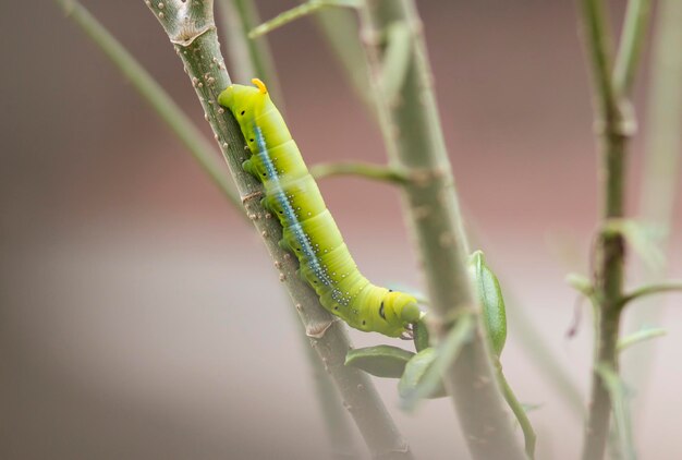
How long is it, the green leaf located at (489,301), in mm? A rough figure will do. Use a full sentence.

Judging from the image, the green leaf located at (489,301) is about 28 mm long.

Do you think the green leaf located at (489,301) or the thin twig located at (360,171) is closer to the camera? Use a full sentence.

Of the green leaf located at (489,301) and the thin twig located at (360,171), the one in front from the camera's view is the thin twig.

